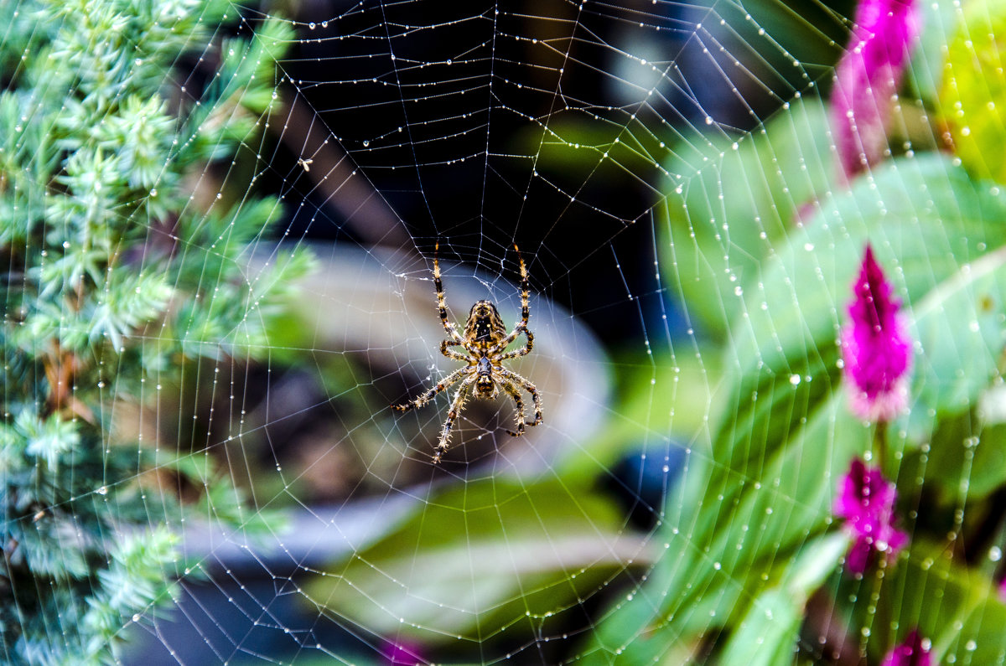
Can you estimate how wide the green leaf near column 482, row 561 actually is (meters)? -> 0.043 meters
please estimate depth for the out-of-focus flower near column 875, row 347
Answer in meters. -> 0.132 meters
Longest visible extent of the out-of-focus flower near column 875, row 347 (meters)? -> 0.033 meters
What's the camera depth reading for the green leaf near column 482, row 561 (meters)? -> 0.205 meters
